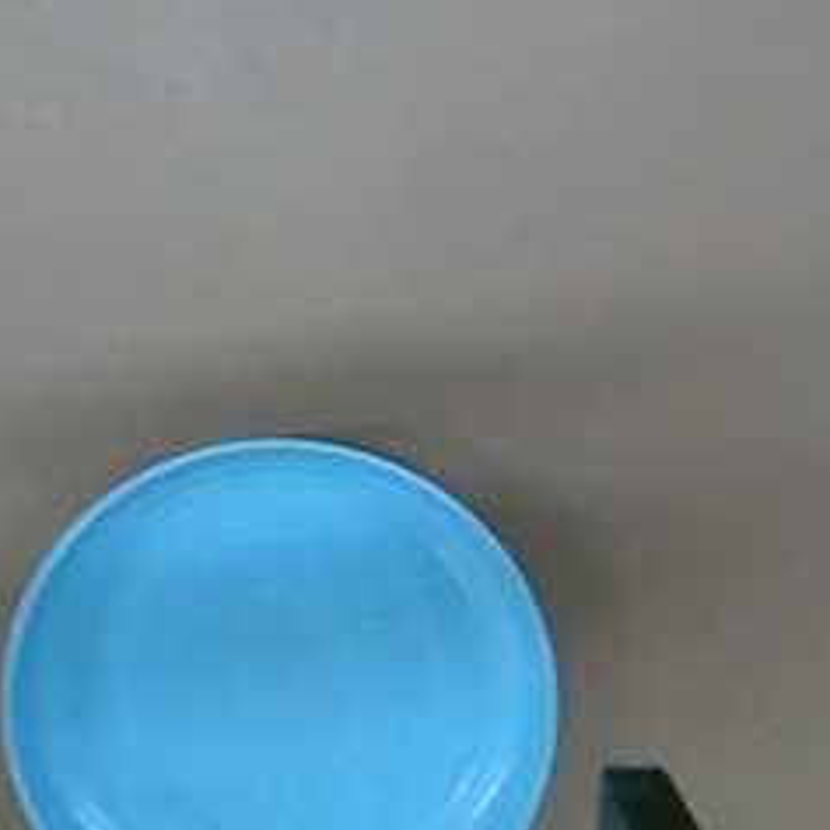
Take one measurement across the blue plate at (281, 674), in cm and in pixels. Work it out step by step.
Actual size ≈ 19.6 cm
Edge pixels: (5, 705), (555, 705)
Apparent size = 555 − 5 = 550 px
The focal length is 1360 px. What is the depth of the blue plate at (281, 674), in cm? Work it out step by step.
Distance from the camera = focal length × actual size / apparent size = 1360 × 19.6 / 550 = 48.5 cm
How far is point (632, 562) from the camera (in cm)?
50.2
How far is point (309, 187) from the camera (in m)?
0.489
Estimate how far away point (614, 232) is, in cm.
49.1
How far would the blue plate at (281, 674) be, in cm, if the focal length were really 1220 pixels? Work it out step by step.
Distance from the camera = focal length × actual size / apparent size = 1220 × 19.6 / 550 = 43.5 cm
